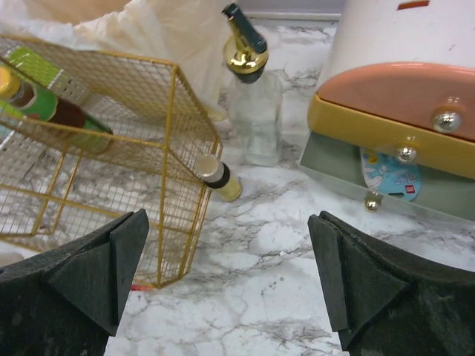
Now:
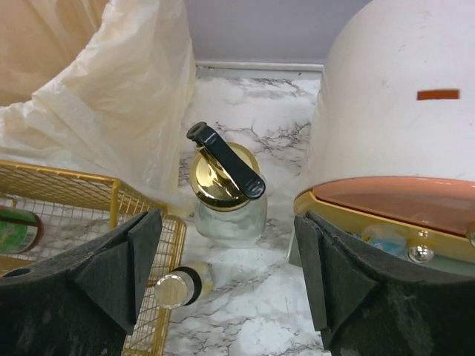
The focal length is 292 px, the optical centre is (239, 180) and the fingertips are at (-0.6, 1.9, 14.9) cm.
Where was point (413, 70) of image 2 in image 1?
out of view
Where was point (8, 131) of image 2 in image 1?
[108, 32]
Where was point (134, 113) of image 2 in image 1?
[188, 35]
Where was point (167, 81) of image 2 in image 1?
[213, 13]
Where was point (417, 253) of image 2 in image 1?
[403, 153]
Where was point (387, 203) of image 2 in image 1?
[378, 97]
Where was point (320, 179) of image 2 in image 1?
[326, 79]
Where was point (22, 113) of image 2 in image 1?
[118, 19]
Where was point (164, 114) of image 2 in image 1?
[210, 42]
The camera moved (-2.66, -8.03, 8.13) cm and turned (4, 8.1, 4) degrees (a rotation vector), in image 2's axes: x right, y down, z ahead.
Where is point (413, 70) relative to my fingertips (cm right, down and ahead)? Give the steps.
In image 1: out of view, so can't triangulate
Depth ~ 19.2 cm
Right of the camera ~ 11.6 cm
Down from the camera ~ -7.4 cm
From the fingertips = (right, down, depth) - fingertips = (11.6, -7.4, 19.2) - (-0.6, 1.9, 14.9) = (12.2, -9.3, 4.3) cm
Between the fingers? no
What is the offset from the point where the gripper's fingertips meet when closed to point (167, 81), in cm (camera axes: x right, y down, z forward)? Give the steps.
In image 1: (213, 13)
Lens distortion: small
With the camera's turn undone = (213, 13) rotated by (-4, -8.1, -4) degrees = (161, 39)
Disparity in y = 39 - 81 = -42 px
Pixels from centre = 39 - 180 = -141 px
Depth = (focal length * move down - pixels from centre * move ahead) / disparity = (292 * (-8.03) - (-141) * 8.13) / (-42) = (-2344.76 - (-1146.33)) / (-42) = -1198.43 / (-42) = 28.5 cm
Right of the camera ~ -7.2 cm
Down from the camera ~ -9.8 cm
From the fingertips = (right, down, depth) - fingertips = (-7.2, -9.8, 28.5) - (-0.6, 1.9, 14.9) = (-6.6, -11.7, 13.6) cm
Between the fingers? no
